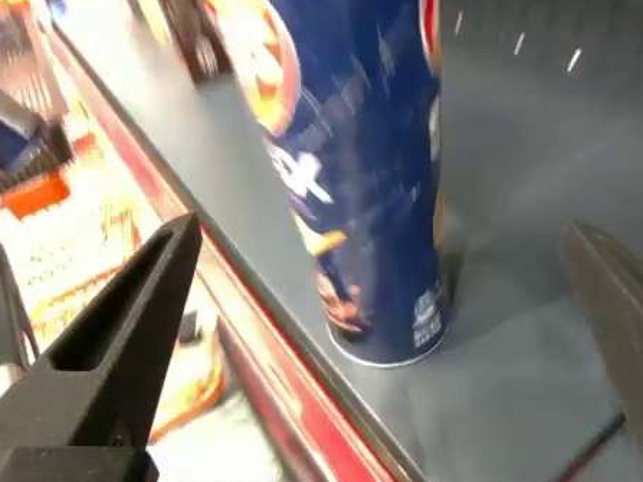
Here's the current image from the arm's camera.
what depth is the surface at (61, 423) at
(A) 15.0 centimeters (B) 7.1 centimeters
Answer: B
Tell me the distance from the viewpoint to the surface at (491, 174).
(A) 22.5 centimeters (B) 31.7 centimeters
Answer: B
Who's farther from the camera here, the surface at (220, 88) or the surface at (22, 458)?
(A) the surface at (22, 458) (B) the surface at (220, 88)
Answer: B
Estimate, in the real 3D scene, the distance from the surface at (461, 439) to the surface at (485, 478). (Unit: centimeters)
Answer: 1.8 centimeters
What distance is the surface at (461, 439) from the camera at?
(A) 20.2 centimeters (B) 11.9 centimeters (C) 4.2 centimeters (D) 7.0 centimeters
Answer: A
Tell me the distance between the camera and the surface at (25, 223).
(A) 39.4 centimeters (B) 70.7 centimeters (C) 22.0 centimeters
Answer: B
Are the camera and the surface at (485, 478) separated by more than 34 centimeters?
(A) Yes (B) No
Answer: B
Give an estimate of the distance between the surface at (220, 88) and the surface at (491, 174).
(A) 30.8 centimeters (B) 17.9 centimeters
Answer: A
